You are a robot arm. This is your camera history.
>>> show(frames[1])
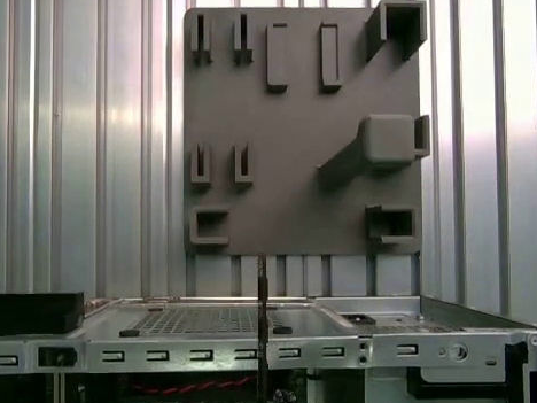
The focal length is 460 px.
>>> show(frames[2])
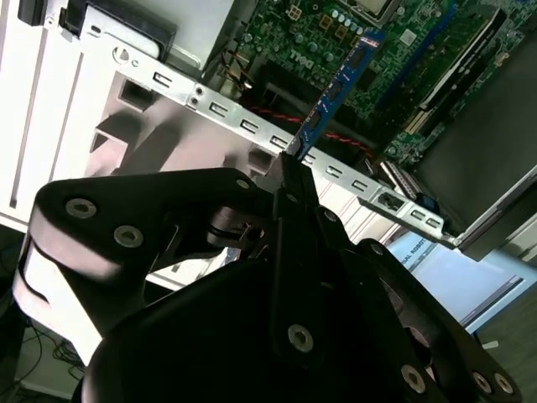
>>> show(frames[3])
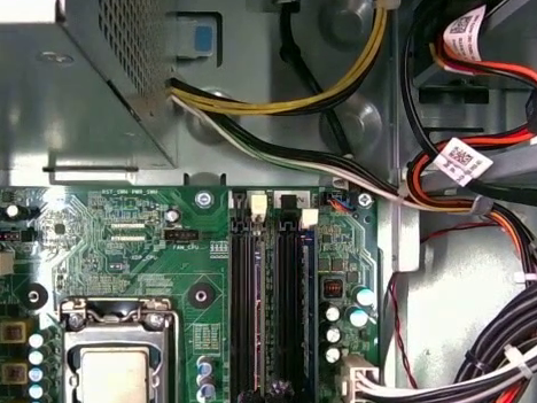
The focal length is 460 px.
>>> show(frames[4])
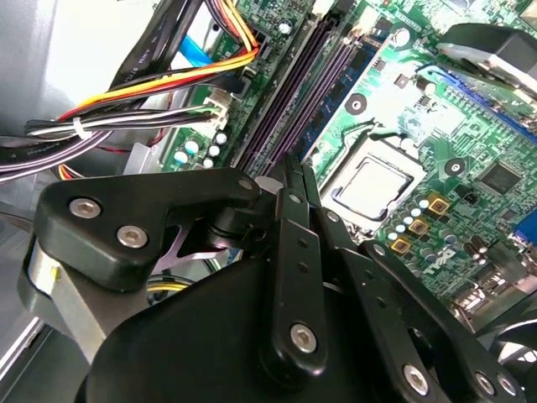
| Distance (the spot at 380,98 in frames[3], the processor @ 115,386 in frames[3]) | 18.1 centimetres. |
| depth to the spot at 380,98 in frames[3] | 22.6 centimetres. |
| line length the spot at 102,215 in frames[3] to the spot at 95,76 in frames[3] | 12.6 centimetres. |
